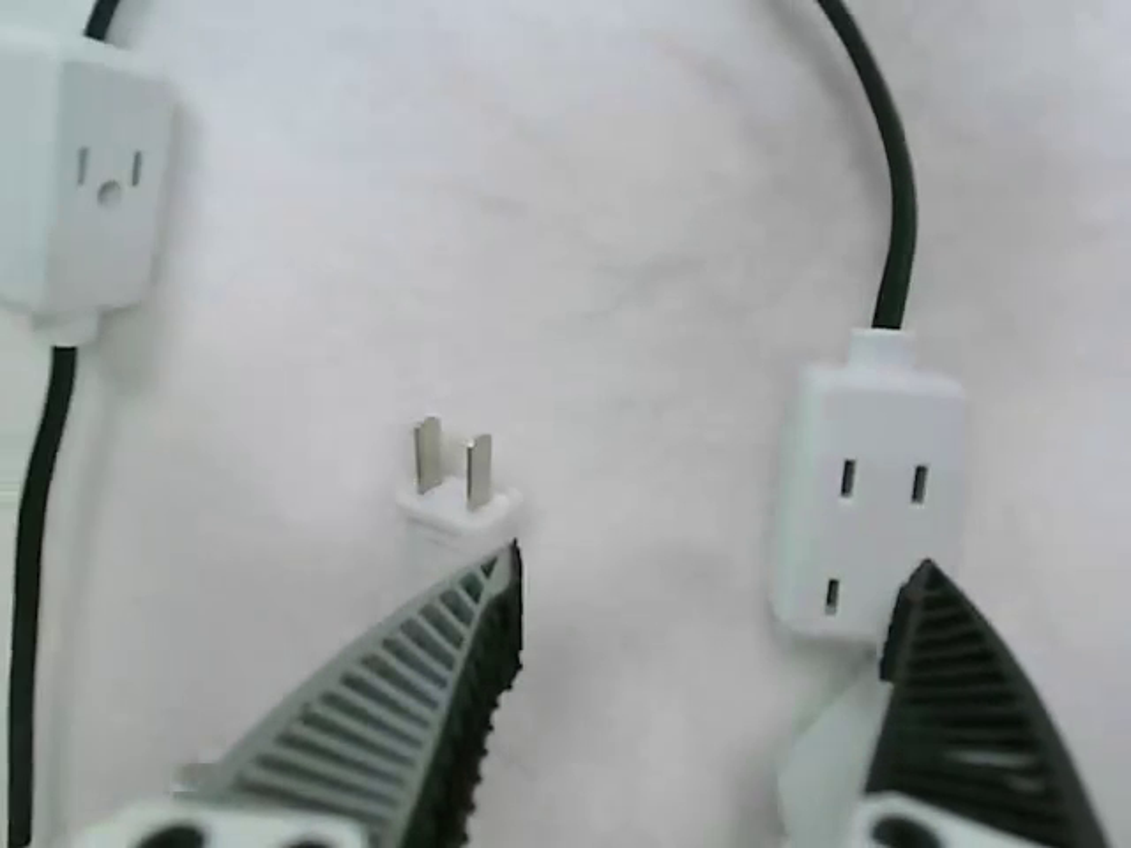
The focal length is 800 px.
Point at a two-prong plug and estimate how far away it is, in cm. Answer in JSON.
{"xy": [462, 520], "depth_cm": 15.1}
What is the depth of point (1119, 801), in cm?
15.5
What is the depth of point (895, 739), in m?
0.091
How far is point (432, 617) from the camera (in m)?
0.110
